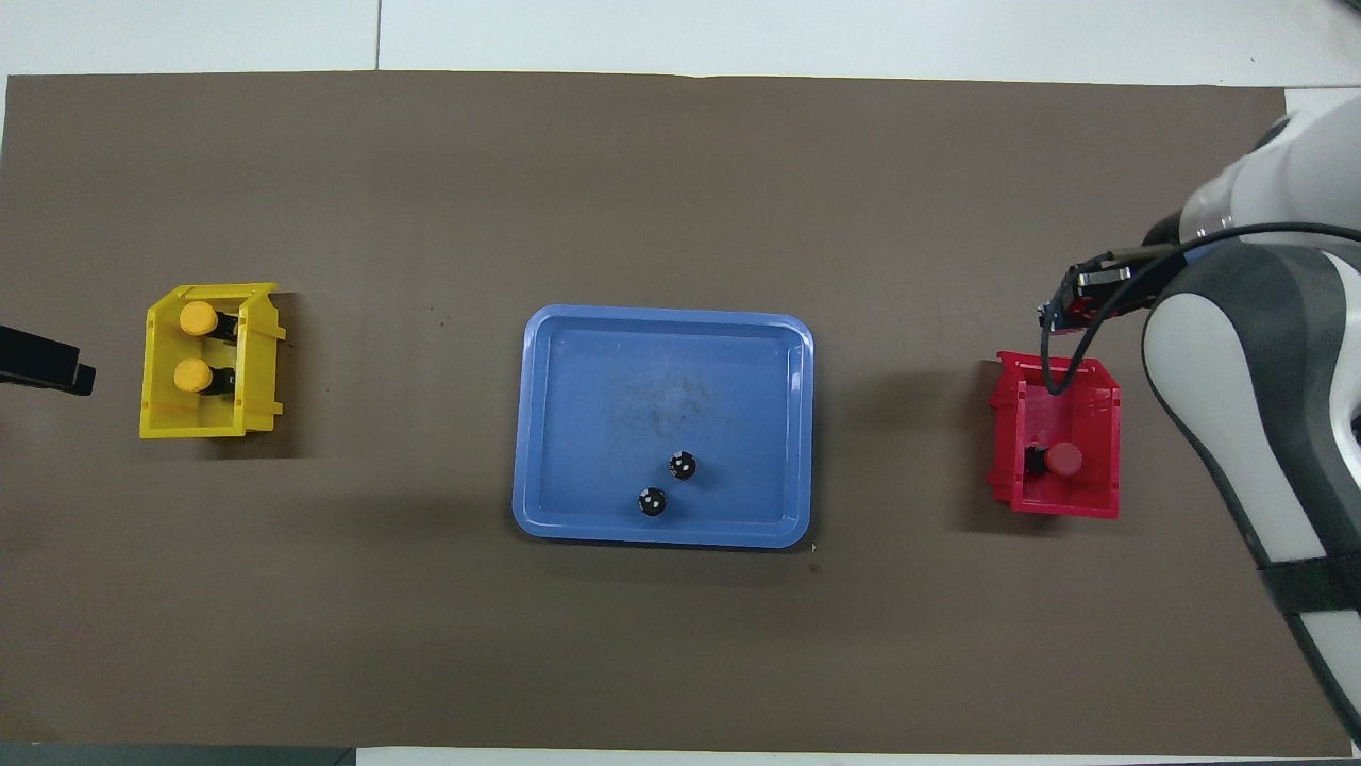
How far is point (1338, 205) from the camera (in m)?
0.366
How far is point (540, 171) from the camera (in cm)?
88.8
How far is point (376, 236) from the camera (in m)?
0.877
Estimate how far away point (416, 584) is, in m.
0.831
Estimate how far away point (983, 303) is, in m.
0.873
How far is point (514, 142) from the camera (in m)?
0.891
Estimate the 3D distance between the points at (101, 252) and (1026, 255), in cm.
111.8
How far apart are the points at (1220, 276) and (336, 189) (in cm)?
87.9
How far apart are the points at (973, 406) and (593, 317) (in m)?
0.455
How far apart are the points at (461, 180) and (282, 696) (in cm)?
62.7
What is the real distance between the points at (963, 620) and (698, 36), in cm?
76.8
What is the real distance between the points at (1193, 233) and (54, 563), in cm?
115.1
